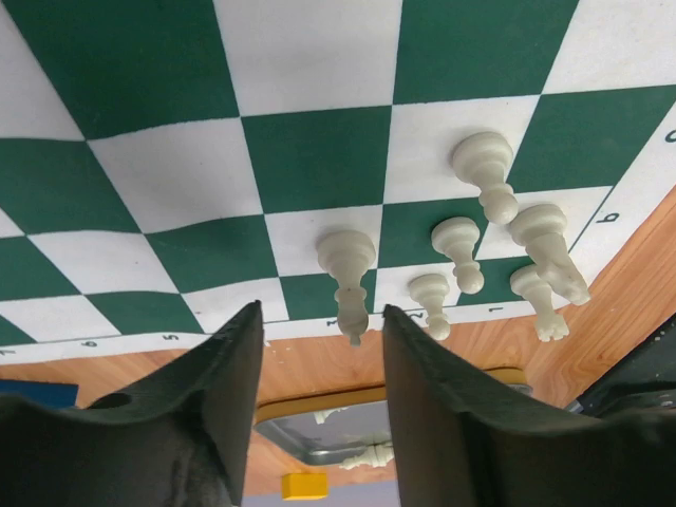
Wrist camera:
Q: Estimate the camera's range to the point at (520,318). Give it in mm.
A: 227 millimetres
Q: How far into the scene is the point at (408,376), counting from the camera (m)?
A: 0.103 metres
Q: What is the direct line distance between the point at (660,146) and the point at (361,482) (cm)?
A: 61.6 centimetres
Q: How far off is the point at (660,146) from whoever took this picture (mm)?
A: 133 millimetres
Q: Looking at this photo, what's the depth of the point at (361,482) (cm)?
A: 63.5 centimetres
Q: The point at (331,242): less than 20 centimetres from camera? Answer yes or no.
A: Yes
